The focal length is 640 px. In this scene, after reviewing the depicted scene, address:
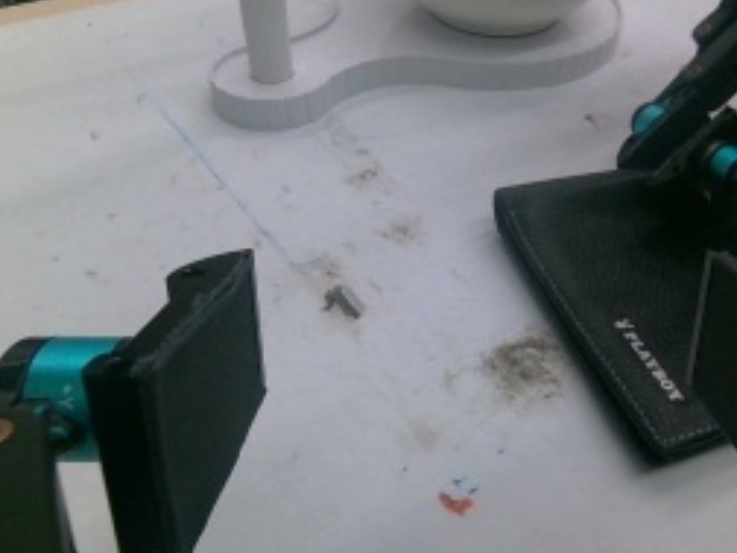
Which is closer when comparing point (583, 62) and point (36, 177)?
point (36, 177)

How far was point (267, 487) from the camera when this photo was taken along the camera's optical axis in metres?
0.18

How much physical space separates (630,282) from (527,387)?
53mm

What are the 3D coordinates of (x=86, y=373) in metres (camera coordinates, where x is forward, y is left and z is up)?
(0.074, 0.031, -0.011)

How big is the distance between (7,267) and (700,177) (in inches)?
10.21

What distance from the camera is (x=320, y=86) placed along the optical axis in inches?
12.07

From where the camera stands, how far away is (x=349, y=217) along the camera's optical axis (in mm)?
261

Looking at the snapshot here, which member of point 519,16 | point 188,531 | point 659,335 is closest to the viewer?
point 188,531

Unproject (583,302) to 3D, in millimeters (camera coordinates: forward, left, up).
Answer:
(208, -72, -9)

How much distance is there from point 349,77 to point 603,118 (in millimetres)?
129

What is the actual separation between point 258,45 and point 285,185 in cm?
7.2

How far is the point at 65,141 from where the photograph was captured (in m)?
0.30

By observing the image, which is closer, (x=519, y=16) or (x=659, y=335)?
(x=659, y=335)

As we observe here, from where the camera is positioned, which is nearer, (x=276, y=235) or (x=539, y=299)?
(x=539, y=299)

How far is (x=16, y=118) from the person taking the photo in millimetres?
313

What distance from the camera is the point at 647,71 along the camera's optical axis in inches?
13.47

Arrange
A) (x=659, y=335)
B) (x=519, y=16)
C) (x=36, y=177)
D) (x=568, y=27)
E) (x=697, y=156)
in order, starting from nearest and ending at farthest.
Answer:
(x=659, y=335) < (x=697, y=156) < (x=36, y=177) < (x=519, y=16) < (x=568, y=27)

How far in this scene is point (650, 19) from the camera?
15.29 inches

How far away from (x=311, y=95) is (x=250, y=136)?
35 mm

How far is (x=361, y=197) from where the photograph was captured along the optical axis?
270 mm

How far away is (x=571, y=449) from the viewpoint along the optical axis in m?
0.19

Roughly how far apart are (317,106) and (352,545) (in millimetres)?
208

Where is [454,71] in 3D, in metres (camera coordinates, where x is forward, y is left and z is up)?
(0.326, -0.045, 0.106)
